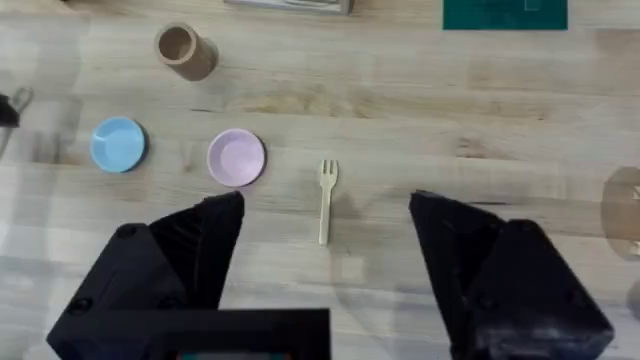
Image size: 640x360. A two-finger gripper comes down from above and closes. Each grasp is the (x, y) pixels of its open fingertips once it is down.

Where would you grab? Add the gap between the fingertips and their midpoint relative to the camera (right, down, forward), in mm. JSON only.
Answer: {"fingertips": [[166, 75], [206, 33]], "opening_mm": 80, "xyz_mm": [-187, -164, 498]}

